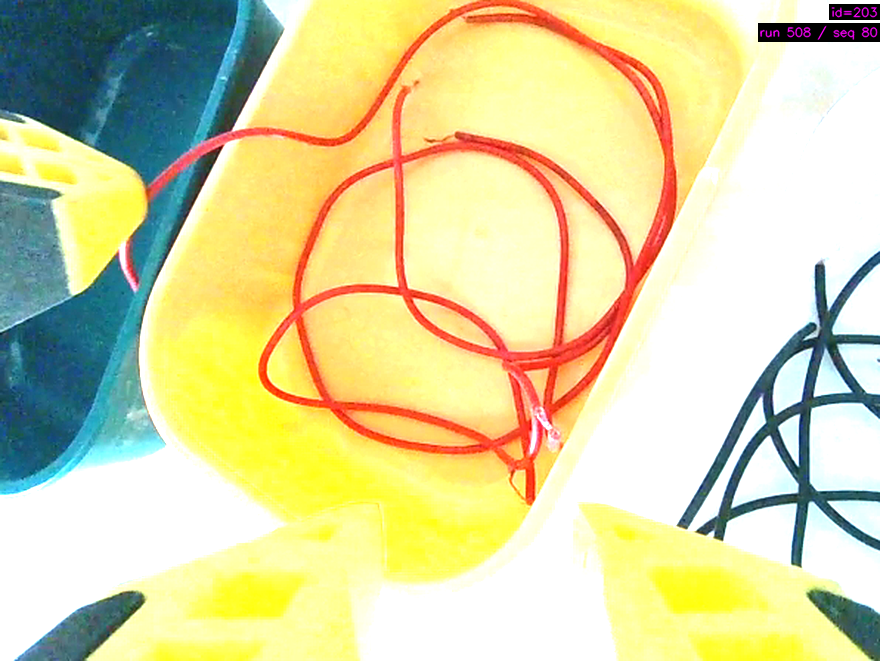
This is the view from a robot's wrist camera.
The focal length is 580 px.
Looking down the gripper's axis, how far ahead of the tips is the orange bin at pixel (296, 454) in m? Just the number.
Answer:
0.118
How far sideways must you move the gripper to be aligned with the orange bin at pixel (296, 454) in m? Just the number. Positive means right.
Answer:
-0.072
